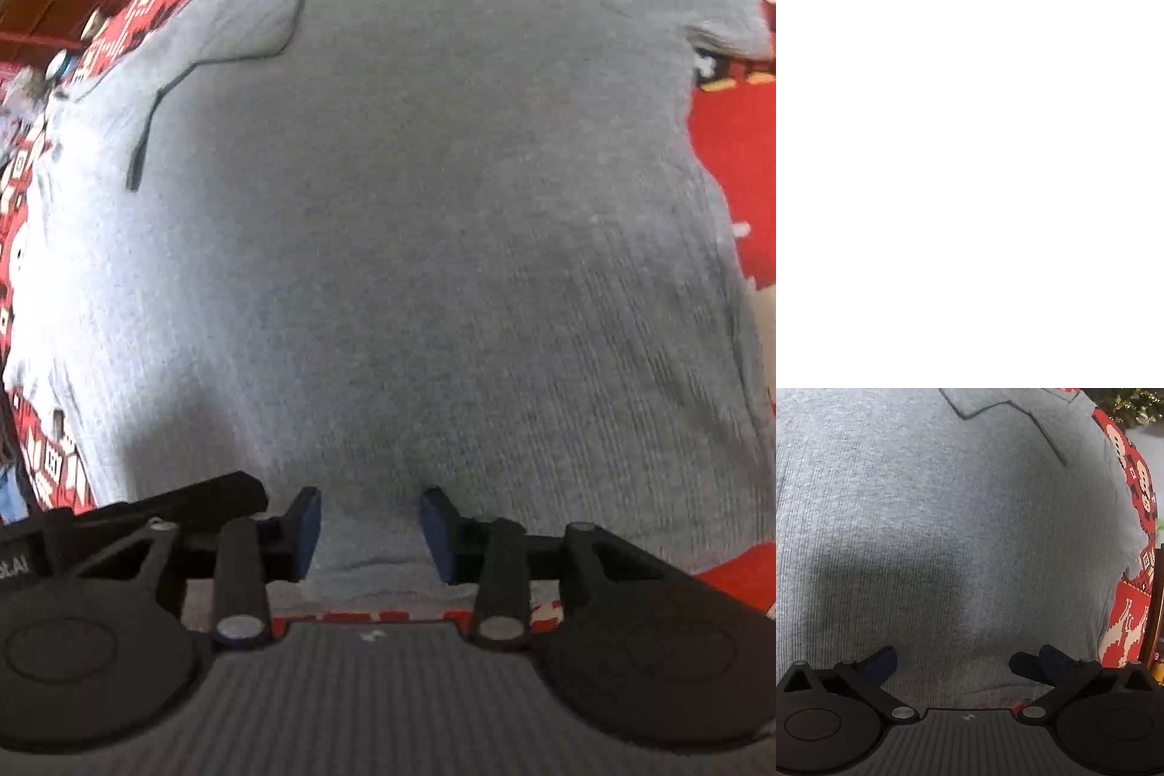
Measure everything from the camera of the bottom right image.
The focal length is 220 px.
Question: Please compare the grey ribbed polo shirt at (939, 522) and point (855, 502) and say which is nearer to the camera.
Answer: point (855, 502)

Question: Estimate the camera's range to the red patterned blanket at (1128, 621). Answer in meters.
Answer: 0.317 meters

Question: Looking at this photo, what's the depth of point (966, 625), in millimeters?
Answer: 172 millimeters

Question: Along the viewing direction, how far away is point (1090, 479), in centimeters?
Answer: 23.7 centimeters

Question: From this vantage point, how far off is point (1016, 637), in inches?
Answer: 7.7 inches

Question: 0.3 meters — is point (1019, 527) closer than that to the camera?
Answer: yes

